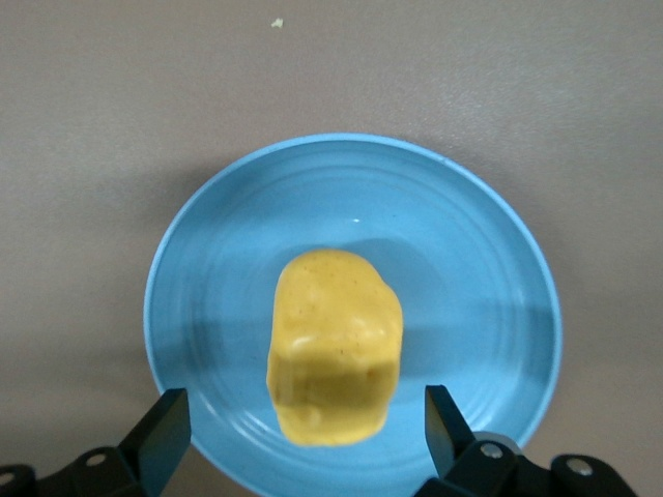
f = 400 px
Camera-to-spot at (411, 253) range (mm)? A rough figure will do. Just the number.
190
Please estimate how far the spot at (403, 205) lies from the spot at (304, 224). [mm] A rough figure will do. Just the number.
48
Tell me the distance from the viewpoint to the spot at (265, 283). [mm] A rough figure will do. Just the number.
201
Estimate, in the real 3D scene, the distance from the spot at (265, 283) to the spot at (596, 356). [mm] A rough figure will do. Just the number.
169
